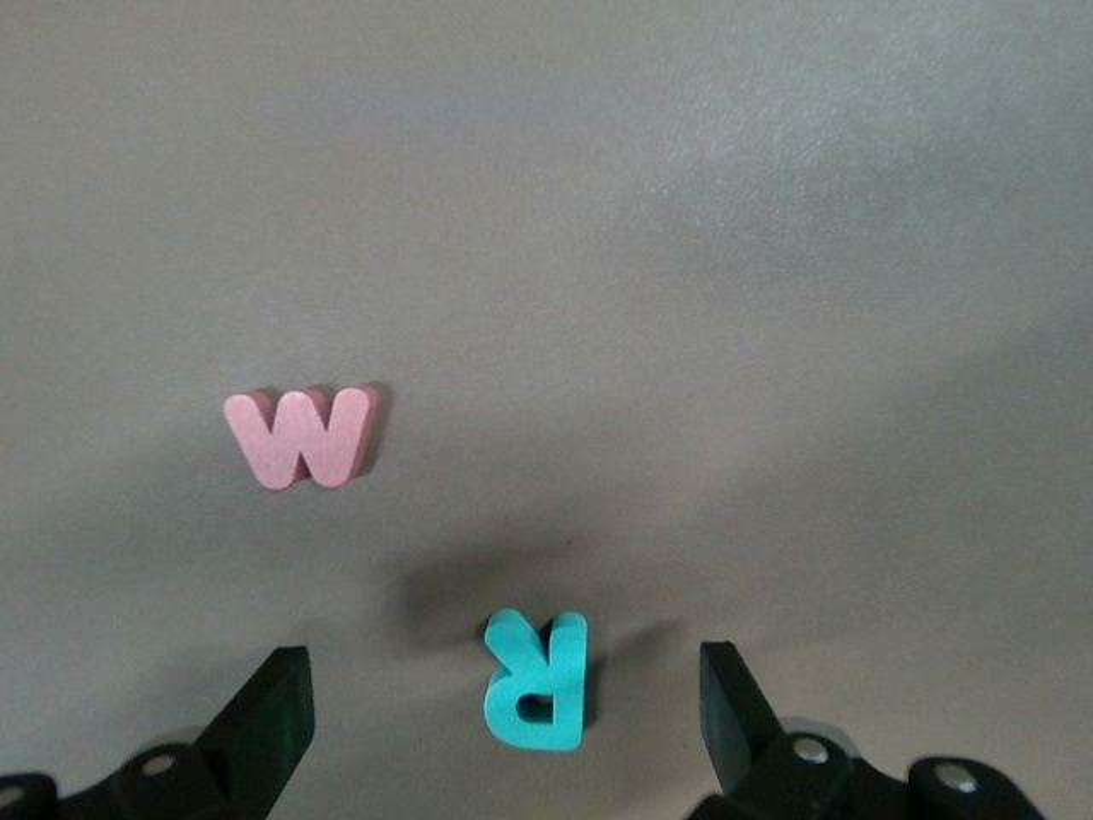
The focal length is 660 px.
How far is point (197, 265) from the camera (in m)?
0.163
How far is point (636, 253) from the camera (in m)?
0.157
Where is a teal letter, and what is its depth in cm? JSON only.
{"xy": [533, 708], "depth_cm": 17.1}
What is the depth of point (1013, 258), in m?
0.152
